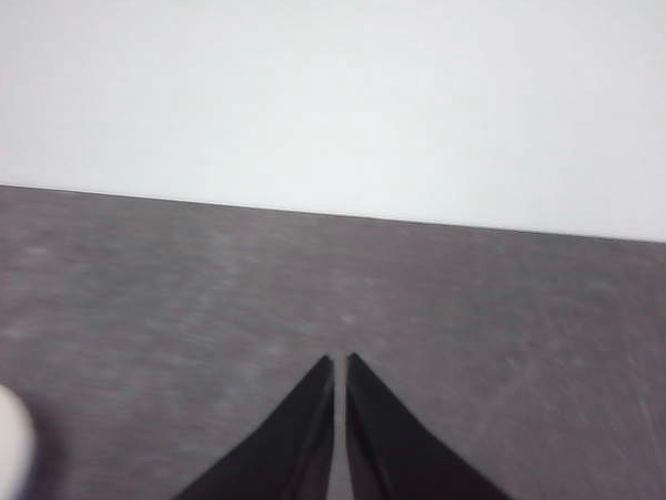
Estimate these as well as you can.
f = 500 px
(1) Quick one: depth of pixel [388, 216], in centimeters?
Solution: 75.5
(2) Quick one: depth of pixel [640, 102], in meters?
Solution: 0.630
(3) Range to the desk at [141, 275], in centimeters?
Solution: 58.7
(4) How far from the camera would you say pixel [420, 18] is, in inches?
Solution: 24.4
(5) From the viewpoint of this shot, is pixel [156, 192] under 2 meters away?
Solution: Yes.
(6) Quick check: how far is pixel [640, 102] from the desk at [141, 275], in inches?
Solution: 25.7
